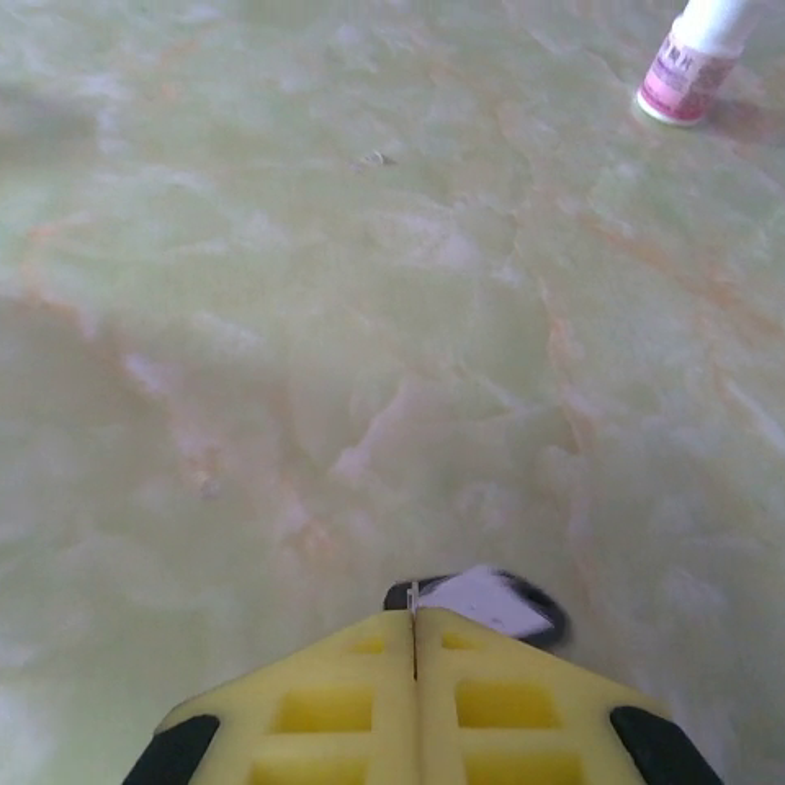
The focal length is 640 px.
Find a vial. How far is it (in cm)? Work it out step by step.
Location: (704, 44)
Opposite edges: (668, 37), (729, 71)
Apparent span = √((729 - 668)² + (71 - 37)²) = 70 px
Real span ≈ 2.7 cm
Depth = focal length × real span / apparent span = 640 × 2.7 / 70 = 24.7 cm
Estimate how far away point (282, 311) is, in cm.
17.3
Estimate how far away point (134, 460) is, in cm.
14.2
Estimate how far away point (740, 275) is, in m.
0.216
